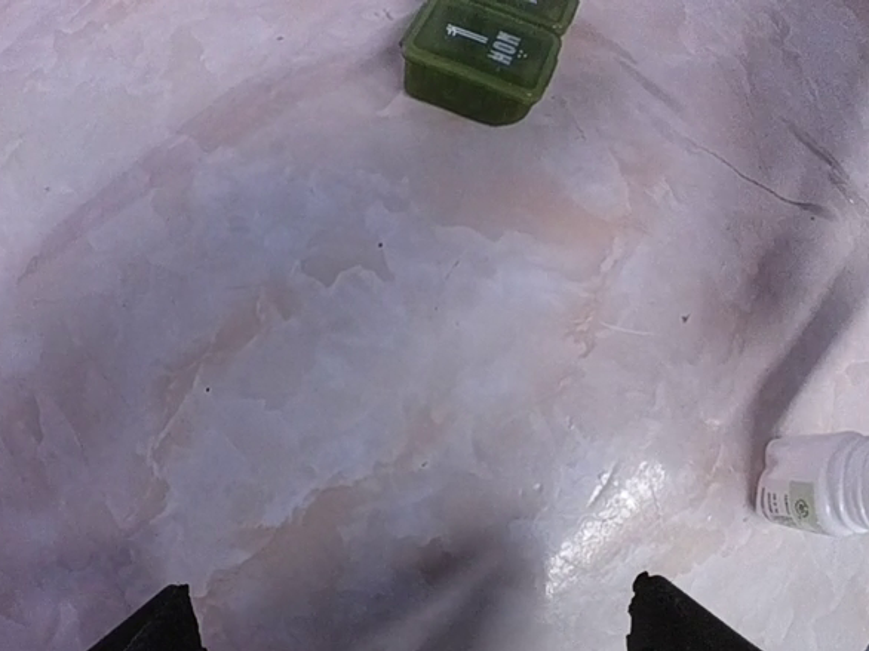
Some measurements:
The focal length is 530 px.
Could you tell me how far to the left or right the containers at <484, 57> is from the fingers (centimetres)? Return JSON. Count right as positive. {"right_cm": 1.9}
what move, relative to the hand itself, reaches the white bottle at <819, 485>
I need it in centimetres. Return JSON. Positive means right and down and forward. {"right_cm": 10.4, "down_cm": -1.3, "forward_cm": 1.4}
If the hand keeps moving straight where it points, how far until the fingertips are level with the containers at <484, 57> (centimetres)? Return JSON. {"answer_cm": 8.3}
